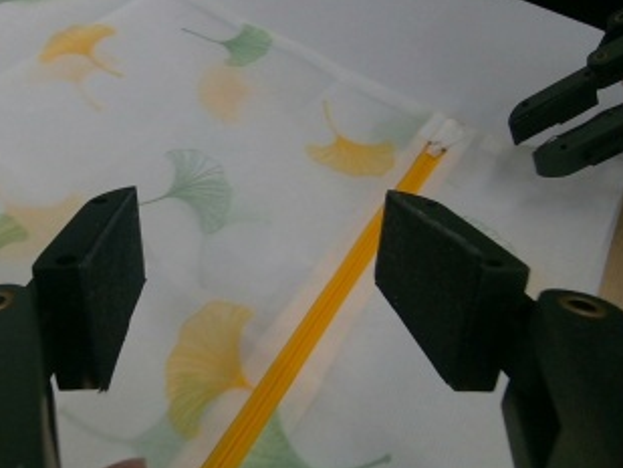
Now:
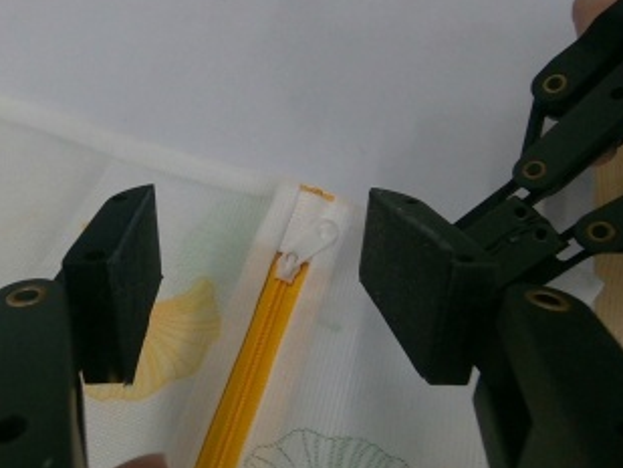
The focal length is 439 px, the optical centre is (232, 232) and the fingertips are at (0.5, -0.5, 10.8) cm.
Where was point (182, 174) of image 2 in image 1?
[376, 97]
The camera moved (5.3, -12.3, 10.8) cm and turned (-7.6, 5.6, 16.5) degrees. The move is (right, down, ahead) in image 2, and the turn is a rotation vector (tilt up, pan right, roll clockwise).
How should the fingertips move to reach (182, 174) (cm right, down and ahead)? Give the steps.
Same point in image 1: (376, 97)
Lens distortion: small
With the camera's turn undone = (376, 97) rotated by (7.6, -5.6, -16.5) degrees = (283, 4)
Parallax in y = 4 - 174 = -170 px
Pixels from centre = 4 - 232 = -228 px
Depth = (focal length · move down - pixels from centre · move ahead) / parallax = (439 · (-12.3) - (-228) · 10.8) / (-170) = (-5399.7 - (-2462.4)) / (-170) = -2937.3 / (-170) = 17.3 cm
Right of the camera = (x - centre x) · depth / focal length = (182 - 232) · 17.3 / 439 = -2.0 cm
Down from the camera = (y - centre y) · depth / focal length = (174 - 232) · 17.3 / 439 = -2.3 cm
From the fingertips = (right, down, depth) - fingertips = (-2.0, -2.3, 17.3) - (0.5, -0.5, 10.8) = (-2.5, -1.8, 6.5) cm
Would closing now pinch that exact spot? no
